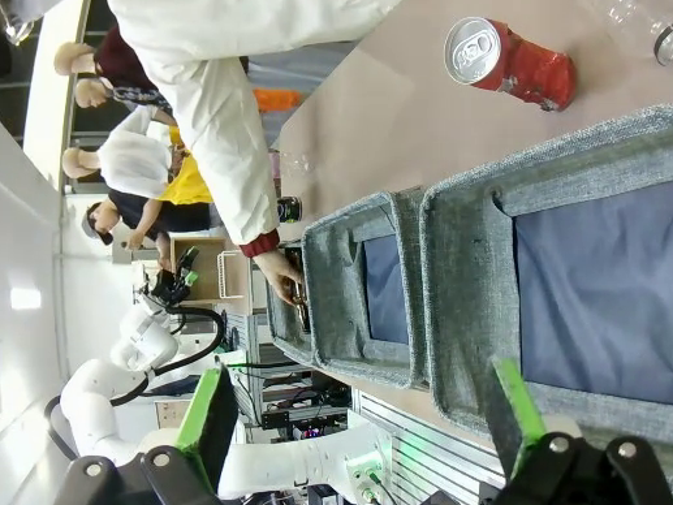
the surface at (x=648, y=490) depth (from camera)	74 mm
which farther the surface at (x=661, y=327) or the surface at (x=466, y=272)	the surface at (x=466, y=272)
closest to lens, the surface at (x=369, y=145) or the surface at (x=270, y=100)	the surface at (x=369, y=145)
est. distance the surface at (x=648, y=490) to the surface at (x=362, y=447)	1007 mm
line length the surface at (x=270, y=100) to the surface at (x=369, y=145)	2428 mm
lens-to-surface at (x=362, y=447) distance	1002 mm
